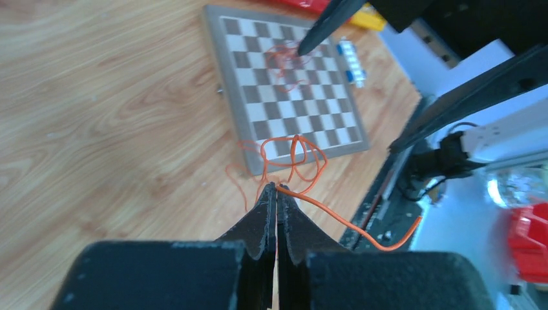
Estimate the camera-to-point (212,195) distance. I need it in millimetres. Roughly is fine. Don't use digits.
three hundred ninety-five millimetres
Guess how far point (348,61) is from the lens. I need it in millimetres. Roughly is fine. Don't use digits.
six hundred eight millimetres
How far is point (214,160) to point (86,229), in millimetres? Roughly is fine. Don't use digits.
one hundred seventy-five millimetres
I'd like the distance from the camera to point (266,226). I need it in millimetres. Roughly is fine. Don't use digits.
ninety millimetres
